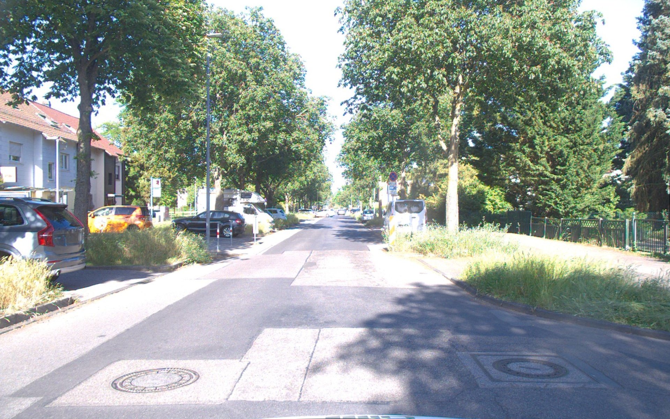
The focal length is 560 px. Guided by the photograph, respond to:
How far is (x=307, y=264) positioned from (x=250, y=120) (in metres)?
22.6

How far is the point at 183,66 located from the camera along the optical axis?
15388 mm

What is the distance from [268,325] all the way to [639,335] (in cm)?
479

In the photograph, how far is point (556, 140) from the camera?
1033 inches

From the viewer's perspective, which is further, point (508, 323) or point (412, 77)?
point (412, 77)

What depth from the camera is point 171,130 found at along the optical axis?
31.8 metres

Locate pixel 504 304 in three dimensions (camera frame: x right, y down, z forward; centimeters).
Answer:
(279, 160, 962)

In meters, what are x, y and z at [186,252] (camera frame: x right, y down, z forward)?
(-4.61, 1.32, 16.83)

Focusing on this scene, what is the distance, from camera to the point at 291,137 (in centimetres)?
3513

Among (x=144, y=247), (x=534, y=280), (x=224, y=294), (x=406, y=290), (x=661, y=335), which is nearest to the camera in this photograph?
(x=661, y=335)

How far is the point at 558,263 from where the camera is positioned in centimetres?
1059

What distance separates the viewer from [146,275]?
14.0m

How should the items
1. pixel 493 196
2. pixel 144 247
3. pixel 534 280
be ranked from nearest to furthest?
pixel 534 280
pixel 144 247
pixel 493 196

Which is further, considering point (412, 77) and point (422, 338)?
point (412, 77)

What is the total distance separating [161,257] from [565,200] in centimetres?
1851

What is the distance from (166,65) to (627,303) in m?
12.1

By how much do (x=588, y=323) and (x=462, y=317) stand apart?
5.76 ft

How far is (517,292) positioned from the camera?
9719 millimetres

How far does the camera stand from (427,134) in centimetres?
3361

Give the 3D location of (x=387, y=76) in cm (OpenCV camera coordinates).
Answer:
(137, -360, 1641)

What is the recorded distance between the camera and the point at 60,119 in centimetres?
5003

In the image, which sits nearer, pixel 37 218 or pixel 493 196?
pixel 37 218

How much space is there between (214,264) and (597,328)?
11.9 m
